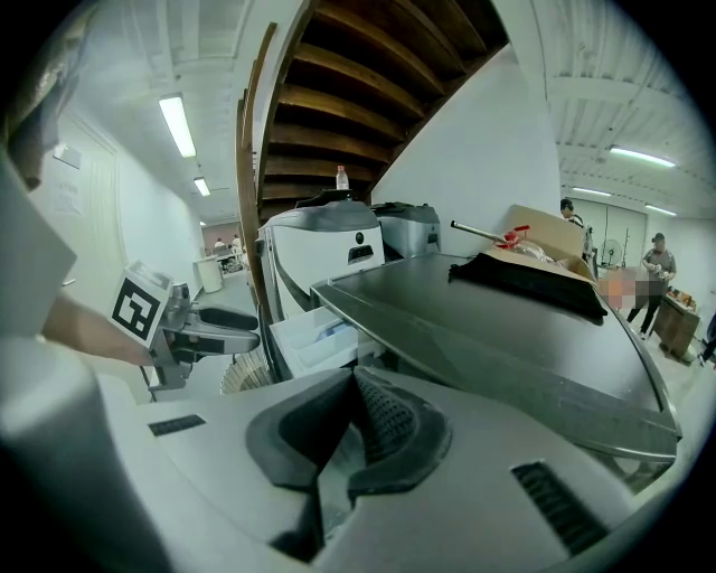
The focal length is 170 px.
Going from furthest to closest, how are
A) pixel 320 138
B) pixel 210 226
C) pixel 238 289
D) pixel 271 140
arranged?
pixel 210 226 > pixel 238 289 > pixel 320 138 > pixel 271 140

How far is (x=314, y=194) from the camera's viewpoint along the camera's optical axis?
157.5cm

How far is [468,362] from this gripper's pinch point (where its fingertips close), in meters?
0.12

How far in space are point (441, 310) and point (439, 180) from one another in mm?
1506

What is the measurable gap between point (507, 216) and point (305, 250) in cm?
143.2

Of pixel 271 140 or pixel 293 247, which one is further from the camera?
pixel 271 140

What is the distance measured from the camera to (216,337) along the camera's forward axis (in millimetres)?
162

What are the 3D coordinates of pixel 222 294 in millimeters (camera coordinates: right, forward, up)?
(-2965, 3133, -243)

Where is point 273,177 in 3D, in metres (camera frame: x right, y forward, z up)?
(-0.684, 1.169, 0.874)

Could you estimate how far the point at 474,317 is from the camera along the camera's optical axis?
20.5 cm

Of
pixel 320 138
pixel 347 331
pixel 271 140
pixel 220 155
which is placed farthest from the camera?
pixel 220 155

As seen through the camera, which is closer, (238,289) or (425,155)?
(425,155)

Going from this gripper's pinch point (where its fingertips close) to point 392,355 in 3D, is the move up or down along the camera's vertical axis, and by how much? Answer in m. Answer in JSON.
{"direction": "down", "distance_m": 0.023}

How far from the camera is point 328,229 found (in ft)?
2.05

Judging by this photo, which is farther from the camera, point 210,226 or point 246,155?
point 210,226

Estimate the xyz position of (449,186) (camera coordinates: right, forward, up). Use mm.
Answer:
(783, 1214, 829)

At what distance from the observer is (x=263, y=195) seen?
1.27 m

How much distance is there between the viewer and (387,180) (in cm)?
160.8

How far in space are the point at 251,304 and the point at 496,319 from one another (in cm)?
308.6

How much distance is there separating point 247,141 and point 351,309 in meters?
1.77

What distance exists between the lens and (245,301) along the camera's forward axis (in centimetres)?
270.1

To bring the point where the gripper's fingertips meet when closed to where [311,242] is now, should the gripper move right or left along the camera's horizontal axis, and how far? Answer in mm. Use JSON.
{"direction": "left", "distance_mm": 164}

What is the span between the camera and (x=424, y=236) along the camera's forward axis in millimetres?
1097

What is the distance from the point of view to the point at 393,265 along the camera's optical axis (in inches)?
19.46

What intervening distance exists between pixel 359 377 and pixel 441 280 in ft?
1.07

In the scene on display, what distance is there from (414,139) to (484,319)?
1.75 metres

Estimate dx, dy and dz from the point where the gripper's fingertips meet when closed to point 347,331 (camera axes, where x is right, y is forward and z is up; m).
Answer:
(-0.009, 0.171, -0.028)
